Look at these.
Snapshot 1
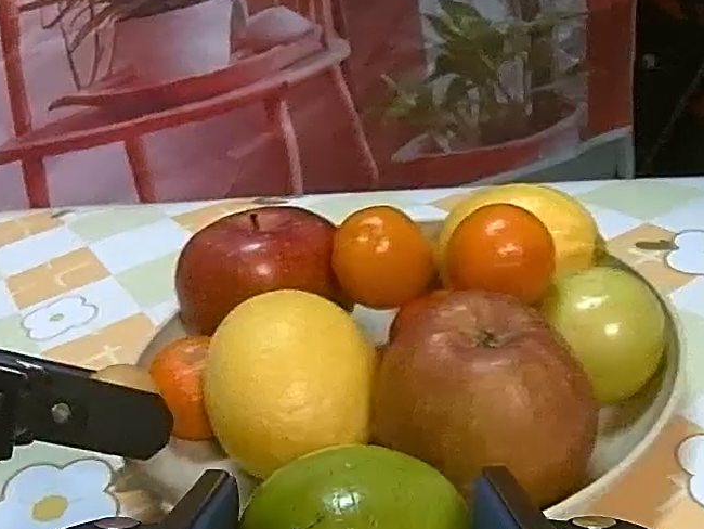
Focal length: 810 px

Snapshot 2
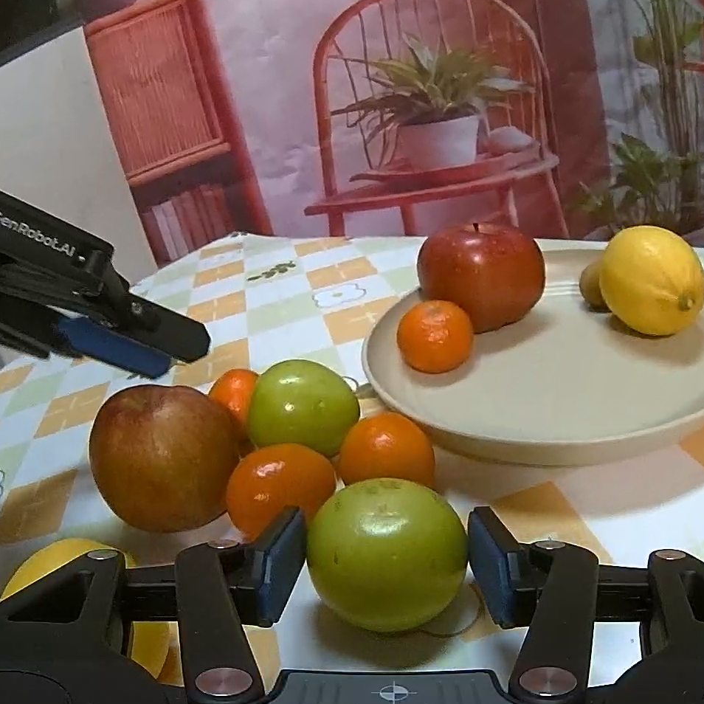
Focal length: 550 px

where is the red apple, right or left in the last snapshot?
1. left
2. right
2. right
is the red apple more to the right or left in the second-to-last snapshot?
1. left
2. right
2. right
